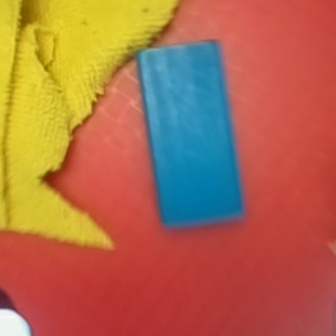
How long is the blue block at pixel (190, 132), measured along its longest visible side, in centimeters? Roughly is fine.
6 centimeters
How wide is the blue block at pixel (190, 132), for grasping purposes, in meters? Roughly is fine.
0.03 meters
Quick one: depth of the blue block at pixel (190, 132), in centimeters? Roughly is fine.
14 centimeters
